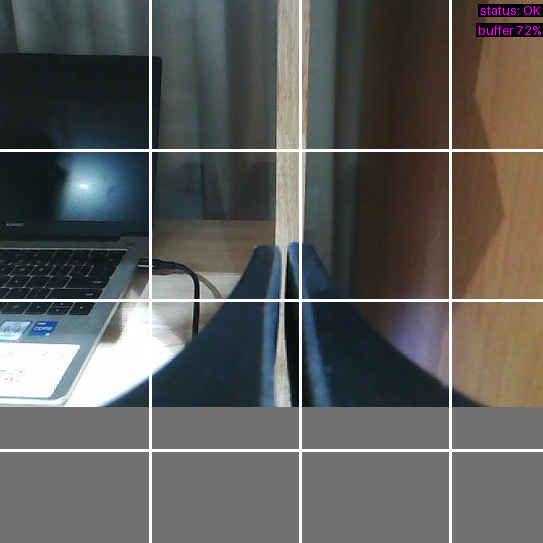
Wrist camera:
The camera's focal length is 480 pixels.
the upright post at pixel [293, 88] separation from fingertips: 0.17 m
